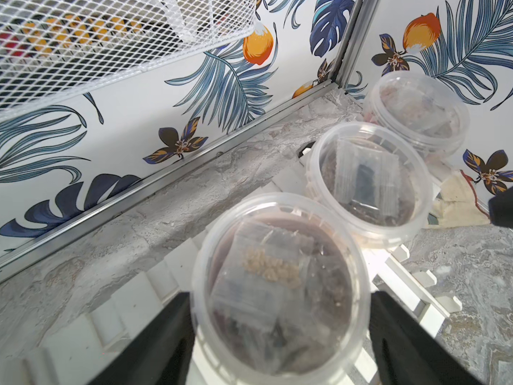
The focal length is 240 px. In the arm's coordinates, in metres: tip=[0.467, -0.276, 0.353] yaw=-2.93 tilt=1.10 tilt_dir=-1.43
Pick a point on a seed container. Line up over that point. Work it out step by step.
Seed container: at (272, 251)
Going straight down, the gripper lands at: (283, 306)
Offset right in the image ≈ -0.005 m
Offset up in the image ≈ 0.019 m
Image right, in the arm's axes = (cos(yaw), sin(yaw)) = (cos(-2.93), sin(-2.93)) = (-0.978, -0.210)
Image up, in the arm's axes = (-sin(yaw), cos(yaw)) = (0.210, -0.978)
Move = offset right × image right + offset up × image up = -0.005 × (-0.978, -0.210) + 0.019 × (0.210, -0.978) = (0.009, -0.018) m
Target = tip + move = (0.467, -0.276) + (0.009, -0.018) = (0.476, -0.294) m
Length of the move = √(0.009² + (-0.018)²) = 0.02012 m
Lined up before moving (within 0.02 m)? 0.02012 ≥ 0.02, so no
